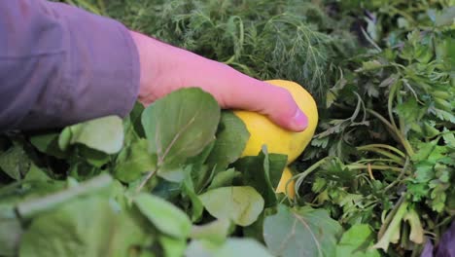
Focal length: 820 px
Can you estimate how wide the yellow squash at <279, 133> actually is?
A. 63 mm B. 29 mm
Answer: A
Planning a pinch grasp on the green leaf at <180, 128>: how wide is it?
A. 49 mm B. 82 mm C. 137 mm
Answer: A
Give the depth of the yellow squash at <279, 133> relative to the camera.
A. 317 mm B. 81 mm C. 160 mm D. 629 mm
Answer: D
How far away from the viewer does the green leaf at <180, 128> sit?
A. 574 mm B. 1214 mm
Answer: A
